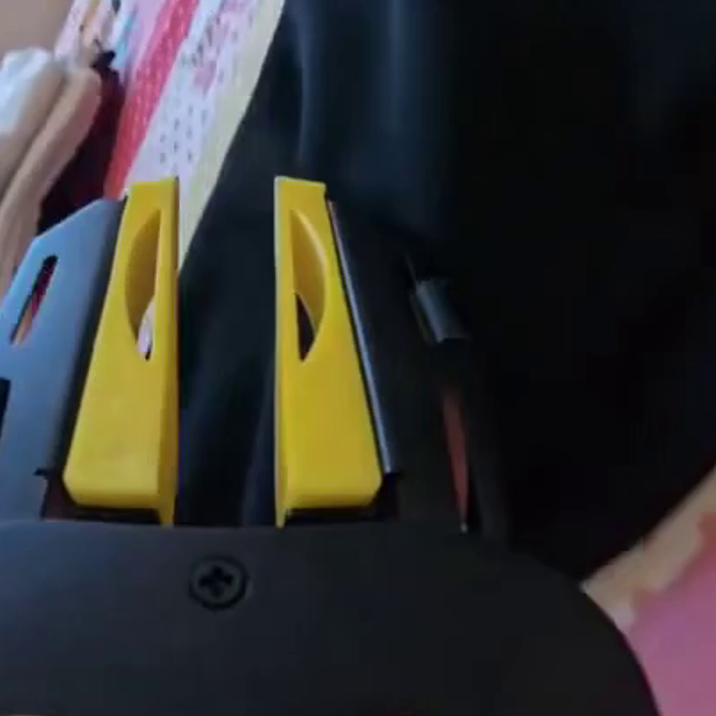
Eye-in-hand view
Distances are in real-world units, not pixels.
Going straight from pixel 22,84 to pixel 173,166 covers 0.258m.
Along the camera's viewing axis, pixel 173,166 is 0.350m out.
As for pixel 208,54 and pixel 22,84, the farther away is pixel 22,84.
